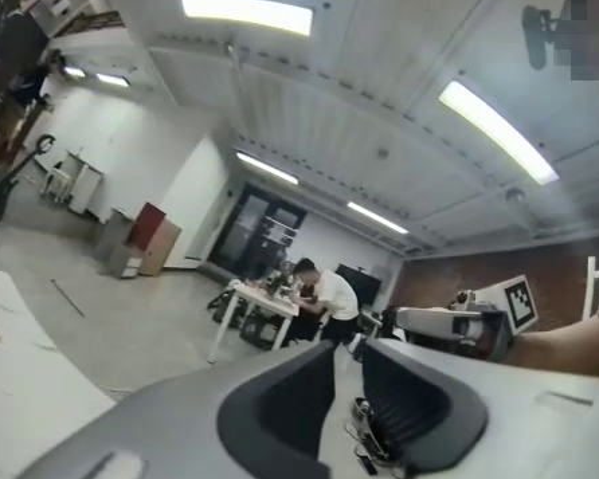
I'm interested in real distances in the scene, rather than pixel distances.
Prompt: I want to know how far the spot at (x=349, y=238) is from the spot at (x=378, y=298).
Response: 1.70 metres

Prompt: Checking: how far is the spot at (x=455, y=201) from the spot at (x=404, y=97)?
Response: 1.78 metres

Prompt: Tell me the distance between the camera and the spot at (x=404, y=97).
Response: 1.48 metres

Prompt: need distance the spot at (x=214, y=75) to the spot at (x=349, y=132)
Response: 2.03 metres

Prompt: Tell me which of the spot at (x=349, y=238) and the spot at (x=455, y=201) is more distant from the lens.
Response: The spot at (x=349, y=238)

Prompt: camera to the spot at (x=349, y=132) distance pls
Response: 2.32 metres

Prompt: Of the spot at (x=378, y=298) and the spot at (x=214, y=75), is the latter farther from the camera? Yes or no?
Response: No

